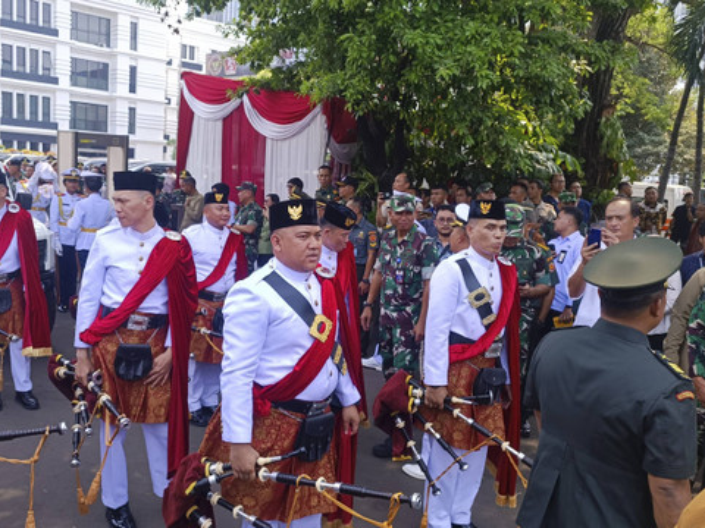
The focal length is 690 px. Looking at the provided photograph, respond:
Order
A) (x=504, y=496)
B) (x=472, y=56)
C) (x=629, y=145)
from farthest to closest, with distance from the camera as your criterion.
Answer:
(x=629, y=145) > (x=472, y=56) > (x=504, y=496)

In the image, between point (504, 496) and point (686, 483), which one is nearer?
point (686, 483)

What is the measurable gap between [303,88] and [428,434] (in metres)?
6.23

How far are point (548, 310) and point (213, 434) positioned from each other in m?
3.80

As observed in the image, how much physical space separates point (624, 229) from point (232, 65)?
52.4 feet

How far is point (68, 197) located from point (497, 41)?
7303 millimetres

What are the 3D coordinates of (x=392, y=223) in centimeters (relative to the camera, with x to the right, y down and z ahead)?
(38, -39, 658)

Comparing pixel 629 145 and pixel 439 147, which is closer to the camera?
pixel 439 147

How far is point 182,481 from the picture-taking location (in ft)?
10.5

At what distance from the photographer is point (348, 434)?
3656mm

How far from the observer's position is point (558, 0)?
9.17 meters

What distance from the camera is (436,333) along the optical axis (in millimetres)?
4213

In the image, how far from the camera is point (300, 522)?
346 cm

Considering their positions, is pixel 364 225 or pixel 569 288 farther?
pixel 364 225

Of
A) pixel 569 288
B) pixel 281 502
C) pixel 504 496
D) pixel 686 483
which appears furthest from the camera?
pixel 569 288

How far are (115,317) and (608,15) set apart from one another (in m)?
10.1

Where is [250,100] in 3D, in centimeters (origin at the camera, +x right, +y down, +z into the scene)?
(-196, -314, 1308)

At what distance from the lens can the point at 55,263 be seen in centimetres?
983

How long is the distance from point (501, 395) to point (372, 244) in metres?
3.92

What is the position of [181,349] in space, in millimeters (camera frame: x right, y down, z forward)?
(-1136, 570, 4504)

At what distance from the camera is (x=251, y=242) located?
1010 centimetres

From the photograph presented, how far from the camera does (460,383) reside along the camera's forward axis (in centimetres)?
434

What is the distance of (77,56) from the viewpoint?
168 ft
